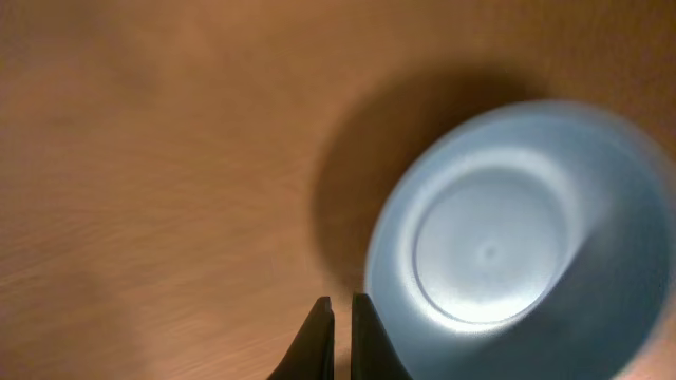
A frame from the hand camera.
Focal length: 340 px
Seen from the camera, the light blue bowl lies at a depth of 25 centimetres.
